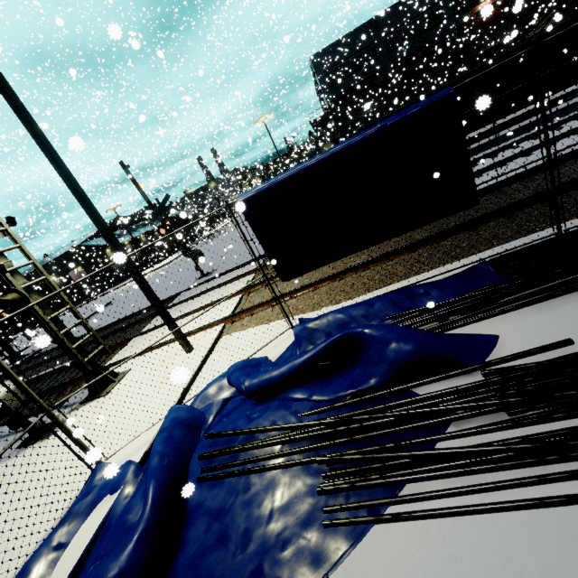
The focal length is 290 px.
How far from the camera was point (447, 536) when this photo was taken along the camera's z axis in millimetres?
2406

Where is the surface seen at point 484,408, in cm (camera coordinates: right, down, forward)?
(206, 126, 304)

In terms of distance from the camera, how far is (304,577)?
2568 millimetres

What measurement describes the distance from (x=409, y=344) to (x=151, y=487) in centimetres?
376

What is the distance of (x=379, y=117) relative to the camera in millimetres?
15633

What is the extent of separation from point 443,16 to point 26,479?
52829 mm

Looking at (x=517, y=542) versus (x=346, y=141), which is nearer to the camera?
(x=517, y=542)

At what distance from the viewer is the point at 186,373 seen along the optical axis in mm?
2643

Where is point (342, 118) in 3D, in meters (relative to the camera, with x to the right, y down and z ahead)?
(7.58, -24.02, 40.78)

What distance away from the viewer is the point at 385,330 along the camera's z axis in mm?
4246

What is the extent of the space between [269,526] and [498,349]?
3496mm

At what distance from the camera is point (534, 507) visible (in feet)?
7.57

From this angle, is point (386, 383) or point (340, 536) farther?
point (386, 383)

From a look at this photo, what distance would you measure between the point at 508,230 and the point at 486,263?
1.61 metres

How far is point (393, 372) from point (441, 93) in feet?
14.3

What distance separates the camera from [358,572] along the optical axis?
2.46 m

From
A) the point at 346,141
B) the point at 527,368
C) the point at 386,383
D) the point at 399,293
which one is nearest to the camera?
the point at 527,368

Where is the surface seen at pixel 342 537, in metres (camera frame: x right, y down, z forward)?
(0.50, 2.34, 2.71)

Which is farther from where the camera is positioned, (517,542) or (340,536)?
(340,536)

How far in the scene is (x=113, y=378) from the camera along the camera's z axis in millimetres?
8484

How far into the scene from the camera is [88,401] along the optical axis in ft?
27.0

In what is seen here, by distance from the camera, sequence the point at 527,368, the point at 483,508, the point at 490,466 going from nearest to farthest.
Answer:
1. the point at 483,508
2. the point at 490,466
3. the point at 527,368

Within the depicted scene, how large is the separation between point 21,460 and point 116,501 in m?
4.73
